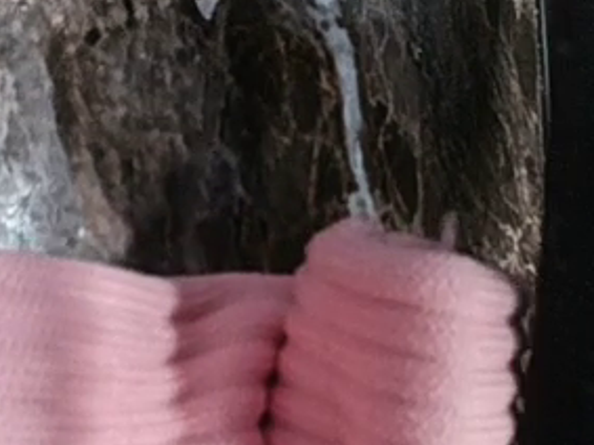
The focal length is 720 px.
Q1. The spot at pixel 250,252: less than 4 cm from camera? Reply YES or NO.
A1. NO

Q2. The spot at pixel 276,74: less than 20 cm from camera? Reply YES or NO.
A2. YES

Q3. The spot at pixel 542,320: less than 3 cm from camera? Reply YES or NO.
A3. NO

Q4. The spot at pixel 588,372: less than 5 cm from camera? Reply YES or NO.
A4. NO

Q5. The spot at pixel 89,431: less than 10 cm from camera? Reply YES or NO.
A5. YES

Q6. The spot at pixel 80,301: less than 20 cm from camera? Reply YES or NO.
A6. YES

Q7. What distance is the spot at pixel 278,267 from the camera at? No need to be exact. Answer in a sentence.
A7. The spot at pixel 278,267 is at a depth of 10 cm.

